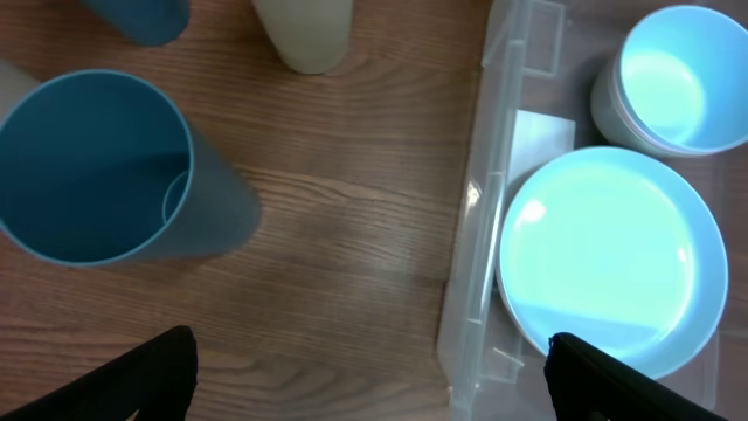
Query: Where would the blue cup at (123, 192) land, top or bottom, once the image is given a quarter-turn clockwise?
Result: Top.
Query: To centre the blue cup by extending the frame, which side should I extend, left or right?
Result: Left.
